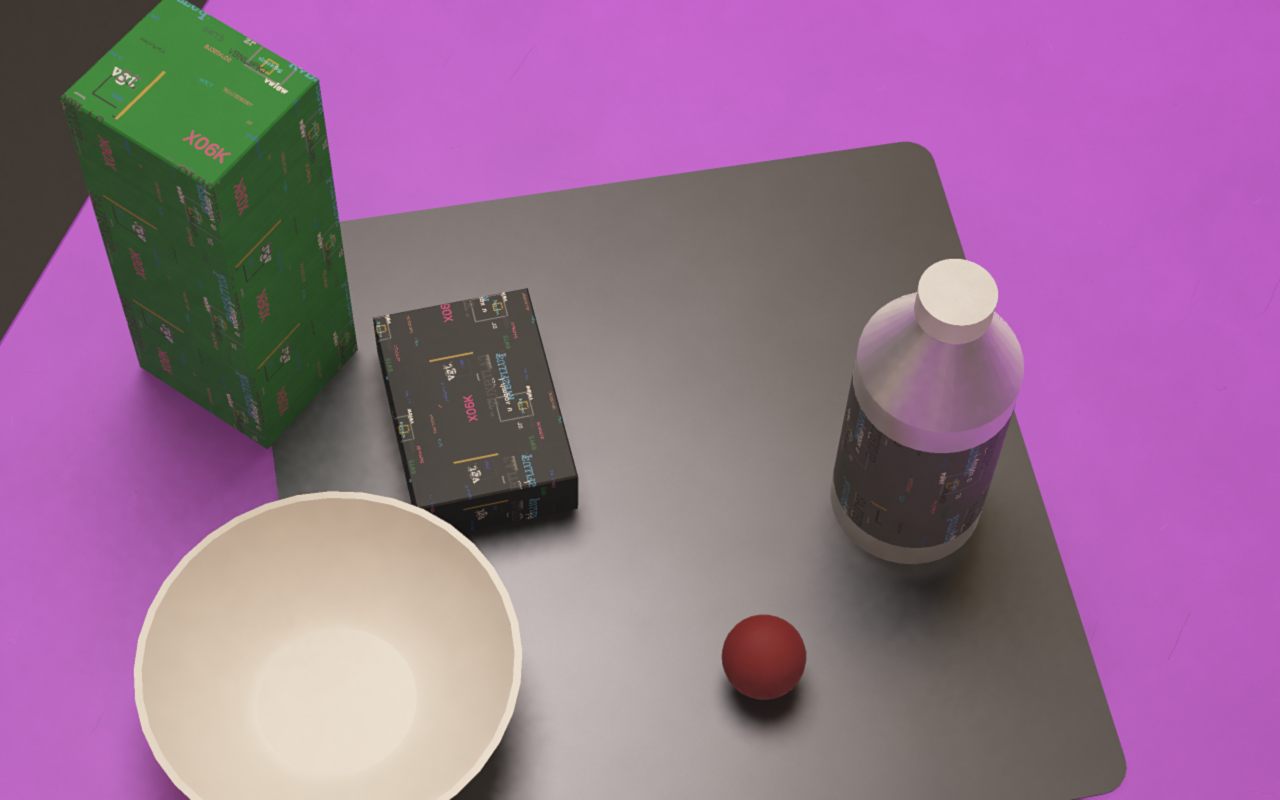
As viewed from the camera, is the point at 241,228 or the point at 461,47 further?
the point at 461,47

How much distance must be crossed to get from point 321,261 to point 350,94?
17.9 centimetres

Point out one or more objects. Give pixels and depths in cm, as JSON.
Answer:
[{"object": "bottle", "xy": [926, 417], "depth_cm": 91.1}]

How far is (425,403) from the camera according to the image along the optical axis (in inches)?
39.74

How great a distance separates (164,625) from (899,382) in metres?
0.308

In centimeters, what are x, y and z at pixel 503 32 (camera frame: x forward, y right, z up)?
(115.4, -6.7, 17.9)

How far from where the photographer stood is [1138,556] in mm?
1015

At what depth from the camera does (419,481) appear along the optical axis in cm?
99.0

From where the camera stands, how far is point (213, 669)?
3.157 feet

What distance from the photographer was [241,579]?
3.190 feet

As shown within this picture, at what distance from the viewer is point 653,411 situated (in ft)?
3.427

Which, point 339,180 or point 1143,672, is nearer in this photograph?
point 1143,672

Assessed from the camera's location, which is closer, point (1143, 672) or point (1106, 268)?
point (1143, 672)

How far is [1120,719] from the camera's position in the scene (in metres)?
0.975

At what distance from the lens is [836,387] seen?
1053 millimetres

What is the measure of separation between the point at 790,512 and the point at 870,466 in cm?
7.3

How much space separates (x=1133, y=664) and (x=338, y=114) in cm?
44.9

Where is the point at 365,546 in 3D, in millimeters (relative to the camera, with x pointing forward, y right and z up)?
(981, -114, -61)
